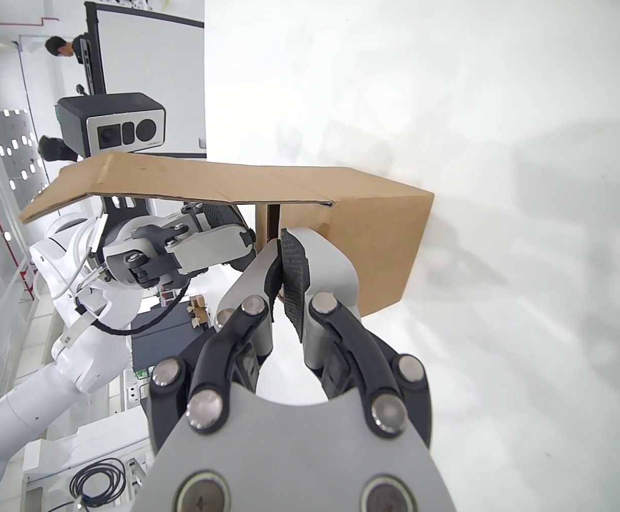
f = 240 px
estimated depth of the white rectangular table near (444, 86): 125 mm
the spot at pixel (350, 205) camera depth: 113 mm
additional distance the spot at pixel (473, 390) beyond the spot at pixel (309, 254): 50 mm
the spot at pixel (519, 225) depth: 112 mm
nearer item, the spot at pixel (143, 33) vs the spot at pixel (521, 98): the spot at pixel (521, 98)
the spot at pixel (227, 216) observed depth: 154 mm
